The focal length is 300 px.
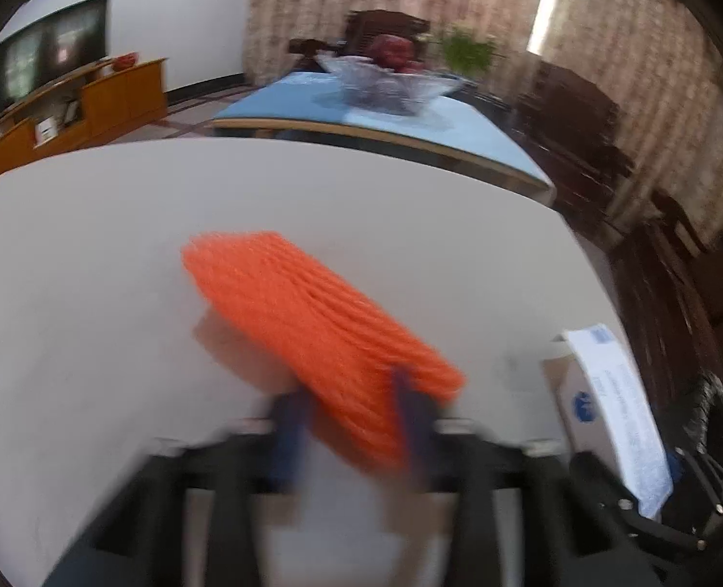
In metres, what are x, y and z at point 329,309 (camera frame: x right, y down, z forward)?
(-0.014, 0.007, 0.128)

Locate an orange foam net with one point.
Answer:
(303,317)

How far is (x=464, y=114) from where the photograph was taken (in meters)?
0.63

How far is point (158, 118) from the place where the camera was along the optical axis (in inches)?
72.57

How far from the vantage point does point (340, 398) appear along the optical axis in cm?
10.3

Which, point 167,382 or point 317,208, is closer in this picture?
point 167,382

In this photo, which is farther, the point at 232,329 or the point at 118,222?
the point at 118,222

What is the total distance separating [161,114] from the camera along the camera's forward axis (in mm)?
1851

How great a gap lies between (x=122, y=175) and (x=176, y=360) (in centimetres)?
25.9

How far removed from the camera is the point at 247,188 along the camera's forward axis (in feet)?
0.75

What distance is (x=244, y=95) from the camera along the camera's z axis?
2382mm

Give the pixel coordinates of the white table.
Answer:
(85, 274)

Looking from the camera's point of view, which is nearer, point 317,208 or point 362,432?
point 362,432

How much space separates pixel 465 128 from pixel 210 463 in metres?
0.63

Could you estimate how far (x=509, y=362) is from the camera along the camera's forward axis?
0.509 ft

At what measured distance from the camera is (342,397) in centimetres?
10.3

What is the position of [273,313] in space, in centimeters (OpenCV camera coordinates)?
(-3.6, 0.8, 11.9)

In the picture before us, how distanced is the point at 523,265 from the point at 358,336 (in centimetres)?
17.2

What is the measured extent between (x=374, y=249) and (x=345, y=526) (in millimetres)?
163
